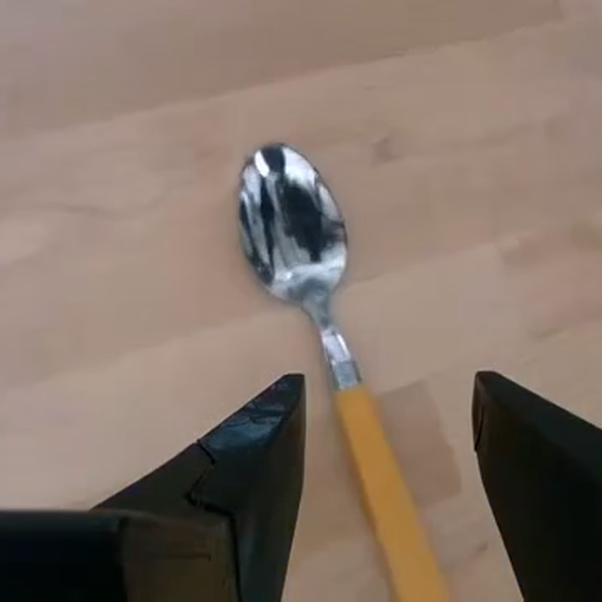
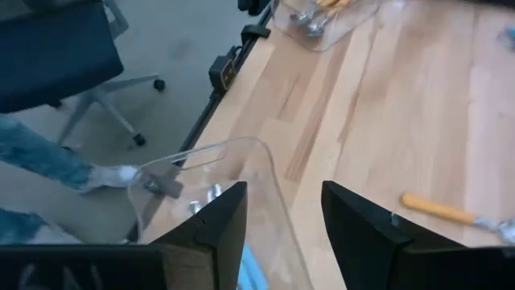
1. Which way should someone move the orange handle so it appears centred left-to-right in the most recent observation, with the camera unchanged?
left
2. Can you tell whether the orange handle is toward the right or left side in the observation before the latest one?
right
